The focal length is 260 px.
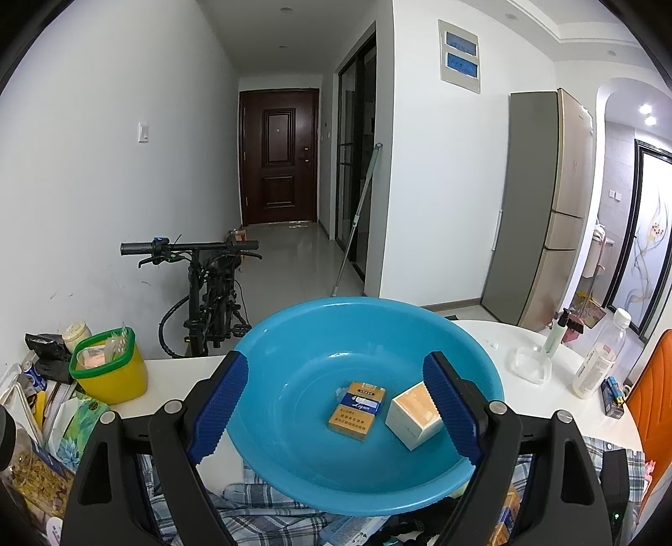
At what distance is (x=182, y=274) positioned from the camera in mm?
1415

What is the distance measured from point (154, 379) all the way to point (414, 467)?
0.435m

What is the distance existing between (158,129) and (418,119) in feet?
4.687

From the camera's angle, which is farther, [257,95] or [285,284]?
[257,95]

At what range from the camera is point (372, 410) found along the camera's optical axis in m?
0.317

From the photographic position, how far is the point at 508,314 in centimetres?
161.1

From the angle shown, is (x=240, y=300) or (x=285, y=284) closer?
(x=240, y=300)

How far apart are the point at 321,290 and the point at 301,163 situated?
2.407 meters

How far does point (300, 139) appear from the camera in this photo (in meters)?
3.461

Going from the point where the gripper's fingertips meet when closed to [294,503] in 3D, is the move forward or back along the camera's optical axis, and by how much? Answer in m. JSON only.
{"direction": "forward", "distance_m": 0.080}

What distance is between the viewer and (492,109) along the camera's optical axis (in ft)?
3.973

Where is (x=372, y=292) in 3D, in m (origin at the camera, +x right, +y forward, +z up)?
(0.272, 1.848, -0.062)

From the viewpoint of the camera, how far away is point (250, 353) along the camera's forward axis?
1.055ft

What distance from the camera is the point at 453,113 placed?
1.212m

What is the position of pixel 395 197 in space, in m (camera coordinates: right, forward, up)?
(0.357, 1.426, 0.506)

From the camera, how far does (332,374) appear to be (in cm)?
39.6

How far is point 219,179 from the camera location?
2.343 m

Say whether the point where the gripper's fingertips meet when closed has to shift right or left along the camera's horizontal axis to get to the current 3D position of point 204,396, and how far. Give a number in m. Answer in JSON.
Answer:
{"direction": "left", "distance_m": 0.046}

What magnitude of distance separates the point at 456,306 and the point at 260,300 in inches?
62.64

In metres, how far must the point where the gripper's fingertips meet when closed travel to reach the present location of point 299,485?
0.137

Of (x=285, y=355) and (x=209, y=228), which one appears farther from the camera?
(x=209, y=228)

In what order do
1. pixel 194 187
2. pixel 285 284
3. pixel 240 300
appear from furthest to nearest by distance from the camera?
pixel 285 284, pixel 240 300, pixel 194 187

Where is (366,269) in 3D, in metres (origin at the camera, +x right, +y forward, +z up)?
(0.238, 1.912, 0.111)

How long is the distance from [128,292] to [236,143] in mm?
3231

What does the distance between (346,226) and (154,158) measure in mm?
2223

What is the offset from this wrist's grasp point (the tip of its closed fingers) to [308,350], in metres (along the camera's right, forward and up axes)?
(-0.042, 0.274, -0.072)

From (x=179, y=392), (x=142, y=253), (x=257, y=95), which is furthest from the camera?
(x=257, y=95)
